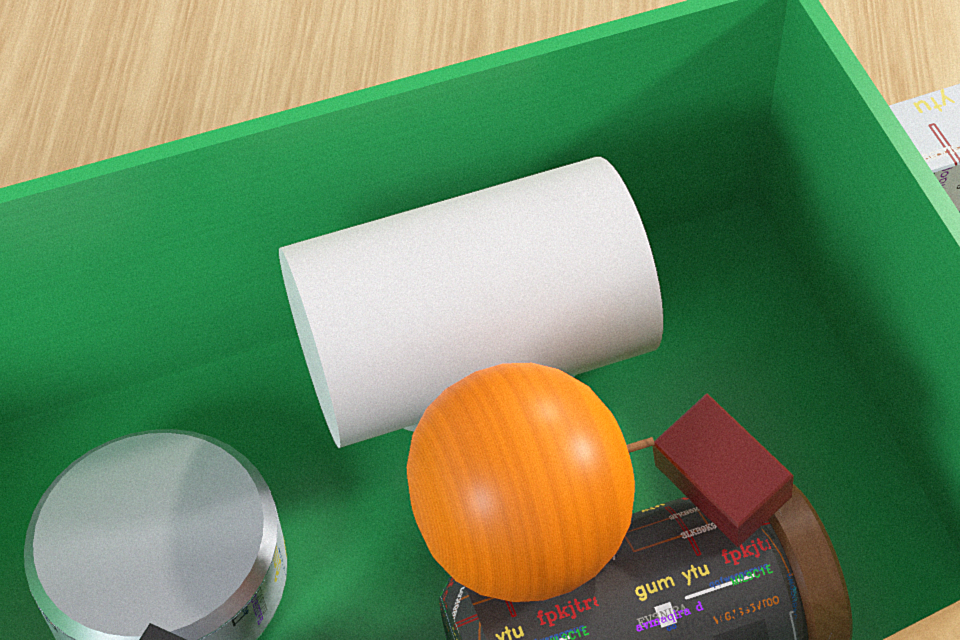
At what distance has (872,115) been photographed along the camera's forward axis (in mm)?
569

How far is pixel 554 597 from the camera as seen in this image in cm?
52.4

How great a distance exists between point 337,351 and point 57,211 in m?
0.107

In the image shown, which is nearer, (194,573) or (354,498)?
(194,573)

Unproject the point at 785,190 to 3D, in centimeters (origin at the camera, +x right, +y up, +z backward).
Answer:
(11.7, 5.0, -66.5)

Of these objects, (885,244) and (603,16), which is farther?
(603,16)

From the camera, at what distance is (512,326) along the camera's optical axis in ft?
1.821

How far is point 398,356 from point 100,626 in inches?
5.14

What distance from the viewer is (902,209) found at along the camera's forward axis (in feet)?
1.862

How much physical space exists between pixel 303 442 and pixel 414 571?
0.224 feet

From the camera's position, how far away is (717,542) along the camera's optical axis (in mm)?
533

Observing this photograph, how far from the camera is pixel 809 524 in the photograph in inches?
21.21

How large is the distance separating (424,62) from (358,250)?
8.52 inches

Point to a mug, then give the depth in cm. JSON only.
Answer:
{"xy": [472, 294], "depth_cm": 55.1}

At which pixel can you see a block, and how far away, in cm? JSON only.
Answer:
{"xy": [722, 470], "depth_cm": 51.8}

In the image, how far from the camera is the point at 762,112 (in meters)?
0.655

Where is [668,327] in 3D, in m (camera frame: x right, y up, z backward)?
(0.072, -0.003, -0.664)

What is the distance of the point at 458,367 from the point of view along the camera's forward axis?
1.823 ft

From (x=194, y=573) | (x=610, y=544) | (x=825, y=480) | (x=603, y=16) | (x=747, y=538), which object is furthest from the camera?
(x=603, y=16)
